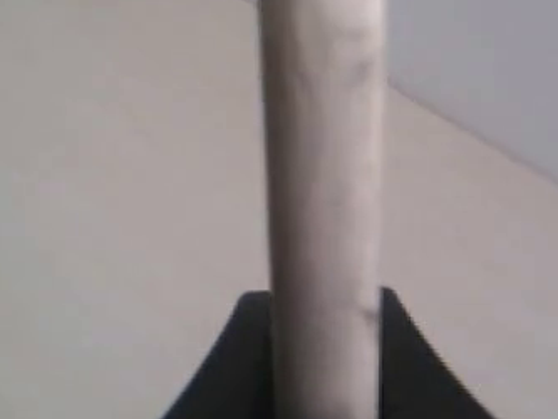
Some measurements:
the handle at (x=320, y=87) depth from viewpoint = 3 in
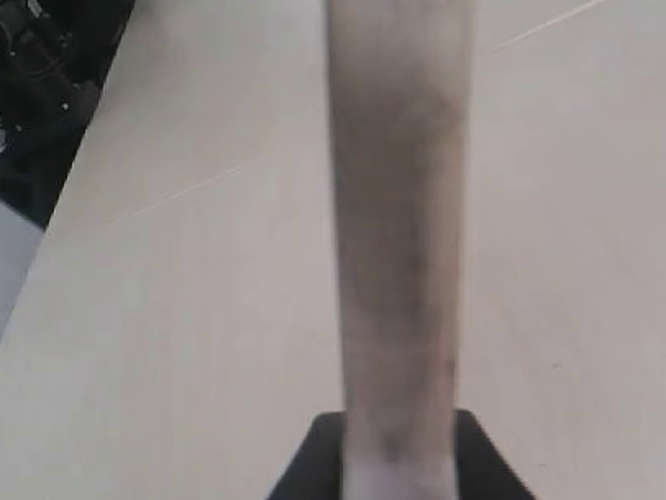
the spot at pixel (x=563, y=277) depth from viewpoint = 19 in
